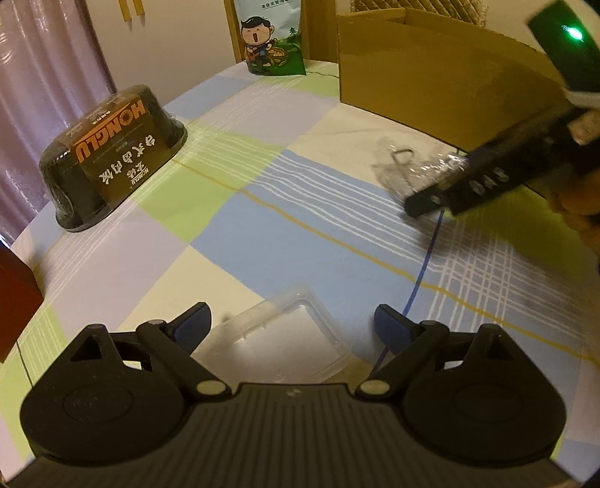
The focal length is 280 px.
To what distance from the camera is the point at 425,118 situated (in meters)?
0.28

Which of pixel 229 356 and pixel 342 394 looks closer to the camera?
pixel 342 394

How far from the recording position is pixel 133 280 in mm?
206

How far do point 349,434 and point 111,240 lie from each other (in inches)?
10.77

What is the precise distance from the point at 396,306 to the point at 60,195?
33.8cm

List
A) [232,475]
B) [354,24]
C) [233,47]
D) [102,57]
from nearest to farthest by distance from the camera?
[232,475] < [354,24] < [233,47] < [102,57]

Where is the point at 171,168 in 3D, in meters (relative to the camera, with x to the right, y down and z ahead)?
(-0.140, -0.081, 0.293)

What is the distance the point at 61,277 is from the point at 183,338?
22.3 centimetres

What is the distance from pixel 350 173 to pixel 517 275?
7.13 inches

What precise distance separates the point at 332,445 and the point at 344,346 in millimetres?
128

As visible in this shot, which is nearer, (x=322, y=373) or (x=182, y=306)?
(x=322, y=373)

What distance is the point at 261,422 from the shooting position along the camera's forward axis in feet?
0.16

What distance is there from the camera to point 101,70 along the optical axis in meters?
0.80

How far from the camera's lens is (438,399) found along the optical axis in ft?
0.17

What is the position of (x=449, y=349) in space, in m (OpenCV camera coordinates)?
(0.056, 0.039, 0.083)

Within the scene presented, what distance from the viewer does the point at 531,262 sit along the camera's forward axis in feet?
0.59

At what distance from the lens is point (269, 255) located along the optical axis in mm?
212

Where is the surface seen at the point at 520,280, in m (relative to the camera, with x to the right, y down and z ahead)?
(0.186, 0.034, 0.172)

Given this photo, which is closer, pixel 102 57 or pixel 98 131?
pixel 98 131

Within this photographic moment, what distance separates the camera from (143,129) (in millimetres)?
266

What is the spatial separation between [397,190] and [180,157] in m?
0.24

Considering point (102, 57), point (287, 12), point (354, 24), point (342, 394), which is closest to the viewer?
point (342, 394)

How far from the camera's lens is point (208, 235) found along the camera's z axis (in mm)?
228
